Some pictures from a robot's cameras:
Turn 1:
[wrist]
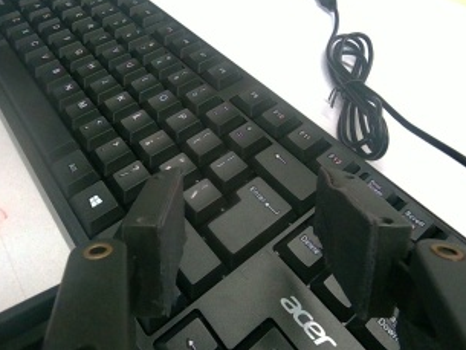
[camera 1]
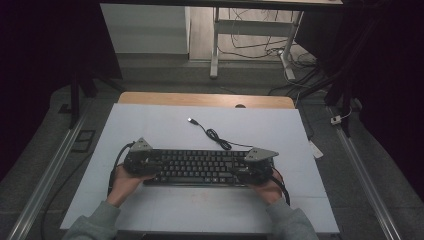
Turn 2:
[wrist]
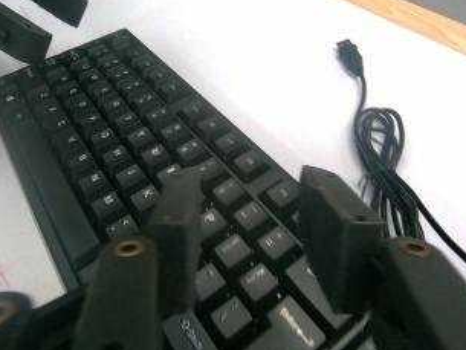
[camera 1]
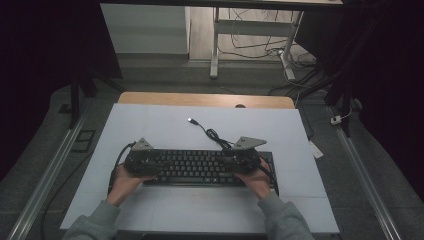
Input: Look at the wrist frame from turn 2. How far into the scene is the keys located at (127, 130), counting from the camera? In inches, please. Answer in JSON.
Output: {"answer_in": 8.3}
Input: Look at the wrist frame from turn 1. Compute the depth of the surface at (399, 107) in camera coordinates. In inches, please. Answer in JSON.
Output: {"answer_in": 8.5}
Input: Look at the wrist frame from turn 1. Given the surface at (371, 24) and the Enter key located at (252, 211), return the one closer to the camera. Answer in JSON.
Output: {"answer": "Enter key located at (252, 211)"}
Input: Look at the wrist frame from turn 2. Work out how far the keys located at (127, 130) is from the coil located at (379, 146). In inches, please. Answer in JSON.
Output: {"answer_in": 6.7}
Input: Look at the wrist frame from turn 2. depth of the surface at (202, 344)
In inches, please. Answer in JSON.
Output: {"answer_in": 5.3}
